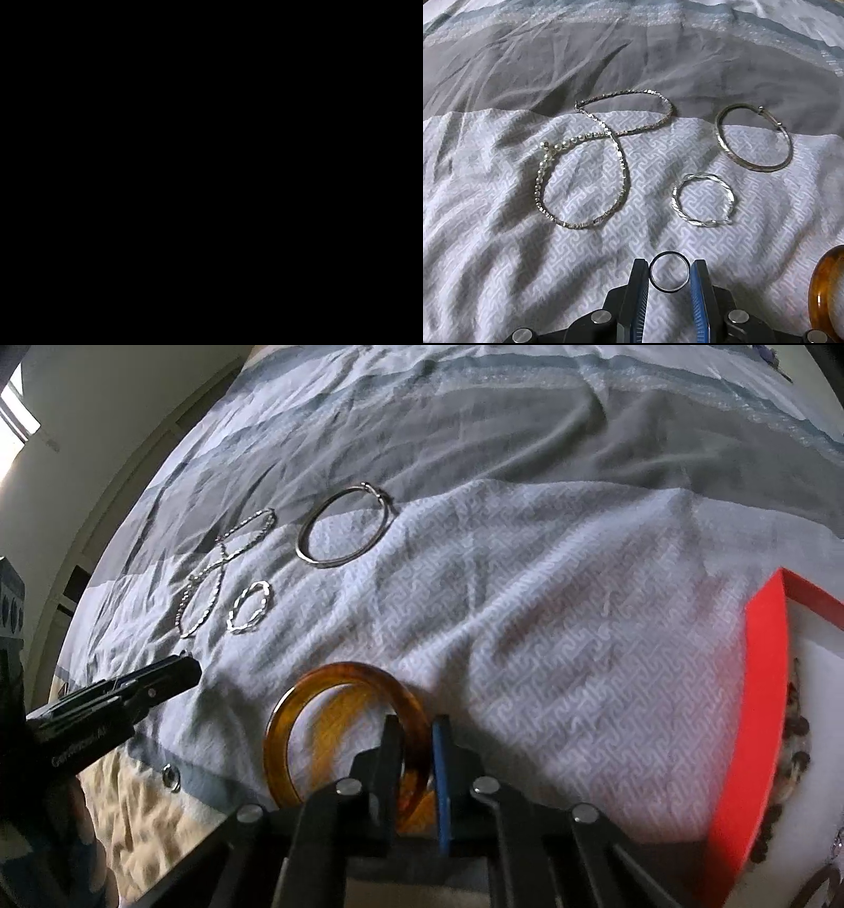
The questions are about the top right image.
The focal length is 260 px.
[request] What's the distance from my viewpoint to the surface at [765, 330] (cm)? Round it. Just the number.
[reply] 6
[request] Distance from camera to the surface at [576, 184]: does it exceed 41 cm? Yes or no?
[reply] No.
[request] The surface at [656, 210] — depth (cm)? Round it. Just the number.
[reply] 16
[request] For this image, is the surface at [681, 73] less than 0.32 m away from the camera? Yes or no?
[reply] Yes.
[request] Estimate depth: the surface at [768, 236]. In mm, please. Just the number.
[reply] 147
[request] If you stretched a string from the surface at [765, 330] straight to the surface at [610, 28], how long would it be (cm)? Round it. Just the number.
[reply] 30
